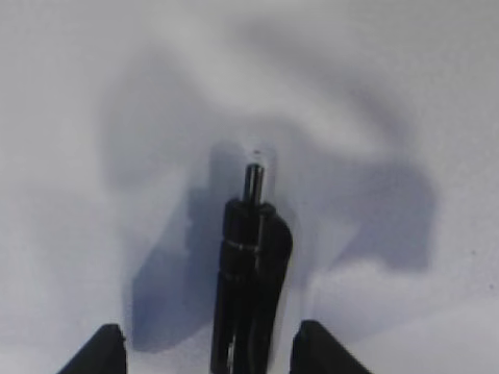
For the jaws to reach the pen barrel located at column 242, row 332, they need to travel 9 mm to the right, 2 mm up and 2 mm back.
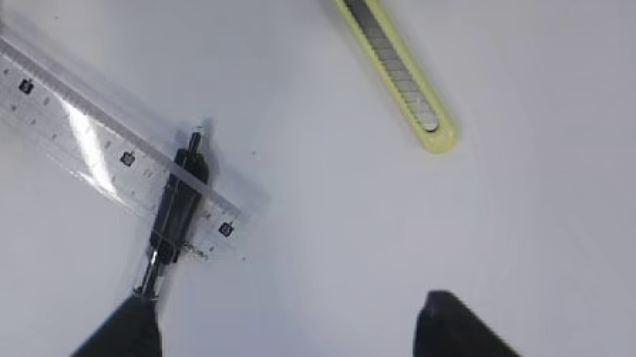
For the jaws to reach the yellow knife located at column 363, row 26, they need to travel 35 mm to the right, 11 mm up and 170 mm forward.
